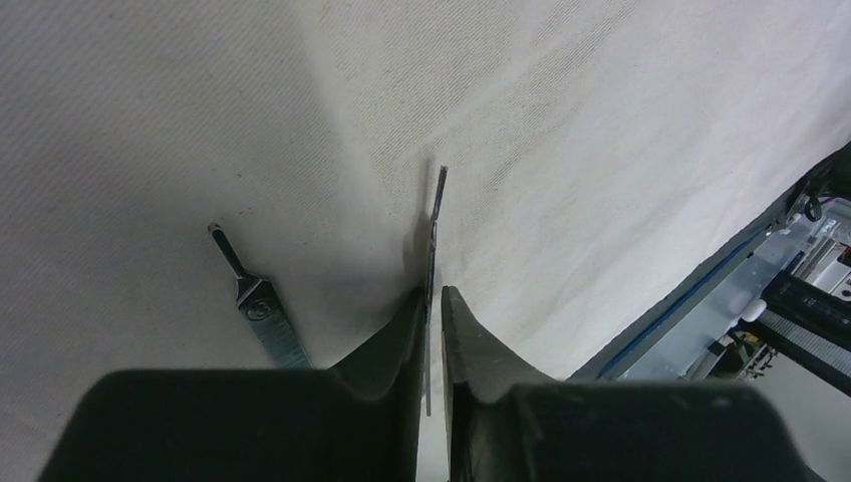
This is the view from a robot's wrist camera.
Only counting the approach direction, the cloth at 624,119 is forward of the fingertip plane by 6.0 centimetres.
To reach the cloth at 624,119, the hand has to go right.
